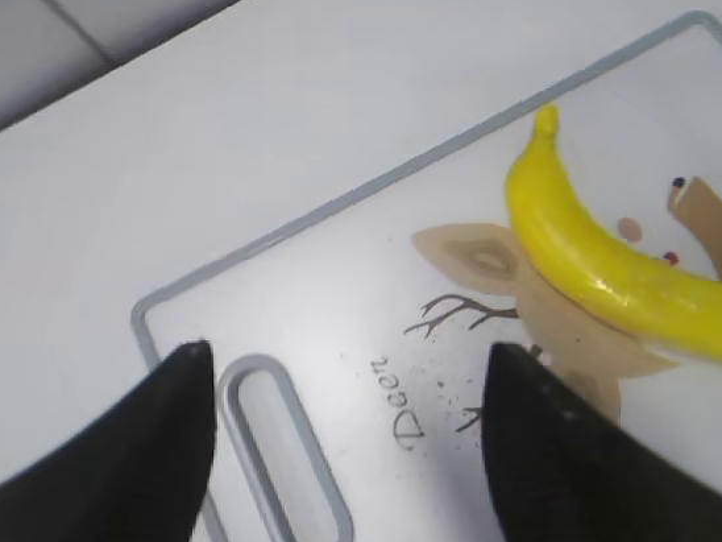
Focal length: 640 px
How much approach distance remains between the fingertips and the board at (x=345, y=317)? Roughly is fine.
20 cm
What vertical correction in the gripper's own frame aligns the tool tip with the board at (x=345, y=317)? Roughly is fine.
down: 10 cm
